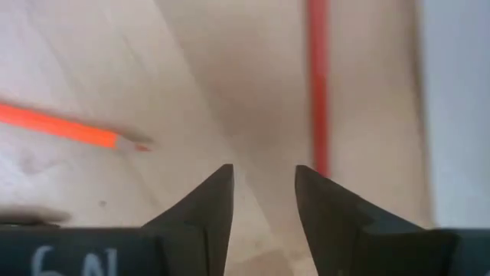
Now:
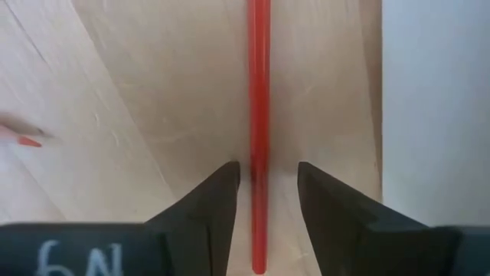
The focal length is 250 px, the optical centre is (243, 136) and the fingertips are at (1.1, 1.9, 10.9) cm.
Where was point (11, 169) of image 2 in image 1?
[129, 175]
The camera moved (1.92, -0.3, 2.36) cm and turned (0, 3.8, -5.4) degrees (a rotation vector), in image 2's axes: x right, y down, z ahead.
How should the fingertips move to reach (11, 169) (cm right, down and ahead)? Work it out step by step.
Same point in image 1: (129, 175)
Lens distortion: small
Without the rotation = (129, 175) rotated by (0, -3.8, 5.4) degrees = (105, 164)
Parallax in x = 105 - 11 = 94 px
Pixels from centre = 105 - 243 = -138 px
Depth = (focal length * move right - pixels from centre * move ahead) / parallax = (250 * 1.92 - (-138) * 2.36) / 94 = (480 - (-325.68)) / 94 = 805.68 / 94 = 8.6 cm
Right of the camera: about -8.1 cm
Down from the camera: about 1.1 cm
Offset = (right, down, depth) - fingertips = (-8.1, 1.1, 8.6) - (1.1, 1.9, 10.9) = (-9.2, -0.8, -2.3) cm
Between the fingers? no
